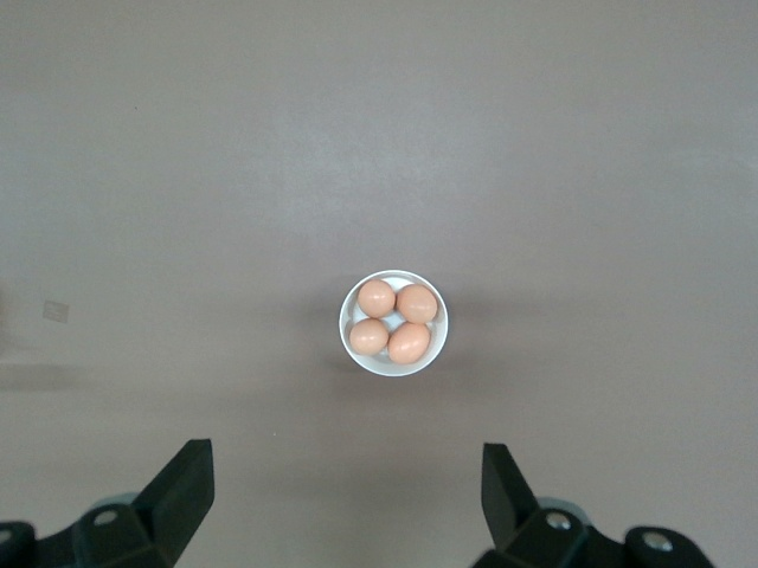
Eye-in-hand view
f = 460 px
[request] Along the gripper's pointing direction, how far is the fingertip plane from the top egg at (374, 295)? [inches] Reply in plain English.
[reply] It's 13.1 in.
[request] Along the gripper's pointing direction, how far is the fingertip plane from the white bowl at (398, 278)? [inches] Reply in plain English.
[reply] It's 14.6 in.
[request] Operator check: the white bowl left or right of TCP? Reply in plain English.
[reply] Easy: right.
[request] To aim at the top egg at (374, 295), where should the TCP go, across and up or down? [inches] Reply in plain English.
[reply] Adjust 0.2 in to the right and 0.4 in up.
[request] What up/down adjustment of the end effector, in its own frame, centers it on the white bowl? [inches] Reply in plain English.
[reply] Jog 1.0 in up.
